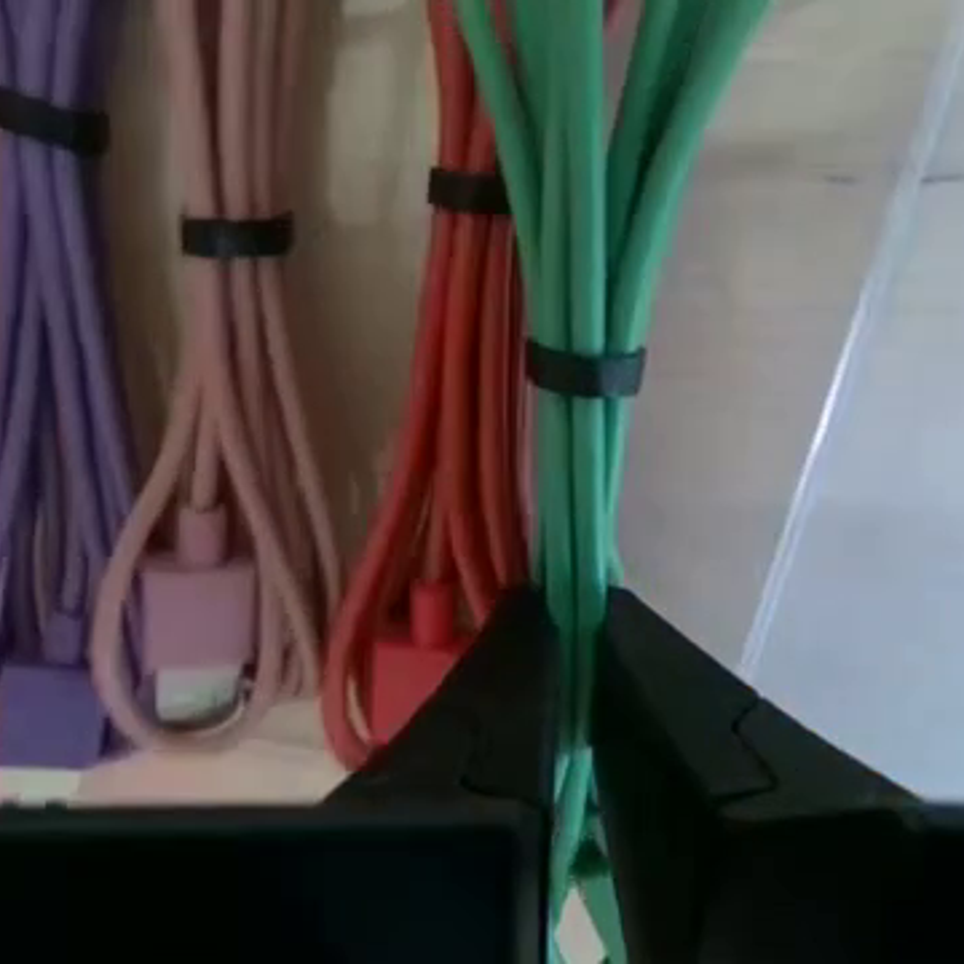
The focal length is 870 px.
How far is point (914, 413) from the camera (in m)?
0.121
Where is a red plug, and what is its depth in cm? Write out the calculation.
Pixel: (416, 654)
Edge pixels: (370, 716), (453, 598)
Size in pixels = √((453 - 370)² + (716 - 598)²) = 144 px
Actual size ≈ 2.0 cm
Depth = focal length × actual size / size in pixels = 870 × 2.0 / 144 = 12.1 cm
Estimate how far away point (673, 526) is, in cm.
13.1
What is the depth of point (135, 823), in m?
0.034
